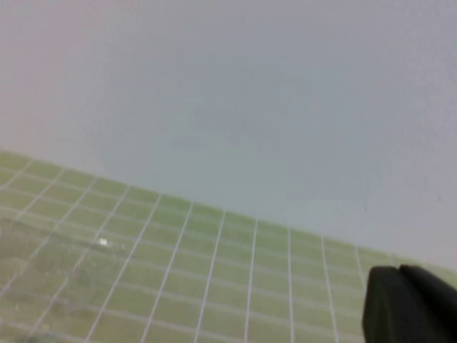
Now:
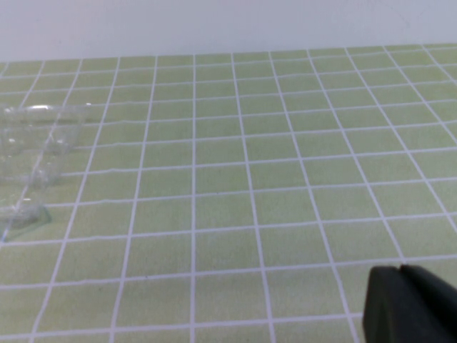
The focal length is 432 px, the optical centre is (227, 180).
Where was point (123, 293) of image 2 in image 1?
out of view
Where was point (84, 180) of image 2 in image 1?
[96, 323]
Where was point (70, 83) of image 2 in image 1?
[111, 209]
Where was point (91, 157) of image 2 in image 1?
[108, 299]
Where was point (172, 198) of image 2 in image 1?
out of view
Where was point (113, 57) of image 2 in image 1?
[155, 193]
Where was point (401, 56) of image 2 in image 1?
hidden
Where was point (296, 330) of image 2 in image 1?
out of view
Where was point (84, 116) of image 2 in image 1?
[114, 250]
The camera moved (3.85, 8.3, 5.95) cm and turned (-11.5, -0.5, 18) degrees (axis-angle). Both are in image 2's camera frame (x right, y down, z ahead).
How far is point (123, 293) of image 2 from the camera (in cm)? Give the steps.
In image 1: out of view, so can't triangulate
Depth ≈ 29.5 cm
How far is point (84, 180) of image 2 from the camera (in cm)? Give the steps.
In image 1: (96, 323)
Lens distortion: small
Without the rotation = (96, 323) rotated by (11.5, 0.5, -18) degrees = (141, 263)
Parallax in y = 263 − 180 = 83 px
Pixels from centre = 263 − 180 = 83 px
Depth = (focal length × move down − pixels from centre × move ahead) ÷ parallax = (432 × 8.3 − 83 × 5.95) ÷ 83 = (3585.6 − 493.85) ÷ 83 = 3091.75 ÷ 83 = 37.2 cm
